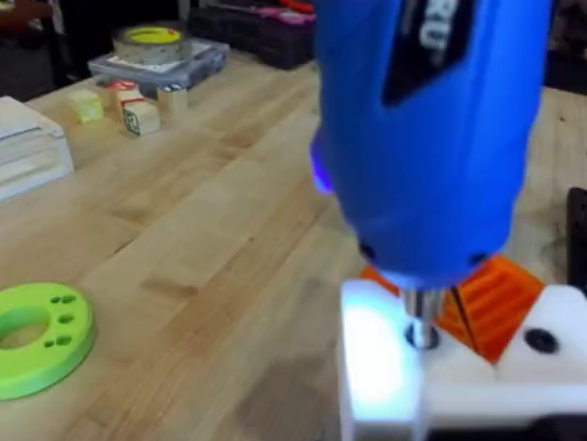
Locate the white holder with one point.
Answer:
(378, 357)

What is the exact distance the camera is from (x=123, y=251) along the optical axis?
1.362 ft

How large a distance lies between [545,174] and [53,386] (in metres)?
0.572

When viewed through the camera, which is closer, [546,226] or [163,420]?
[163,420]

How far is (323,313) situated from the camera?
1.207ft

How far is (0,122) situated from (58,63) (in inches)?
95.97

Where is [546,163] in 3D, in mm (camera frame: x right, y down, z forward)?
(341, -77, 594)

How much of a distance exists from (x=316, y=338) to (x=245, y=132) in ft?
1.134

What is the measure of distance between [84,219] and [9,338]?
141 mm

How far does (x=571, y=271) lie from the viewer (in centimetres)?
41.5

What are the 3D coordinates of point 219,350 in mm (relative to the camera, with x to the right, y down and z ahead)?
(-53, 95, 337)

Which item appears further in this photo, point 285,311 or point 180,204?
point 180,204

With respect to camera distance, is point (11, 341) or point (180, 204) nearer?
point (11, 341)

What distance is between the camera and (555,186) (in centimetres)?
55.0

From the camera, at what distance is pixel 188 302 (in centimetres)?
37.1

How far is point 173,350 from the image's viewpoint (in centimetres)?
33.5

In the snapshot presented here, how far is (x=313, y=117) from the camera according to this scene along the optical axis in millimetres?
665

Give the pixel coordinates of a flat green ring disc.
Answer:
[13,338]

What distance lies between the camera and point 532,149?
2.060ft
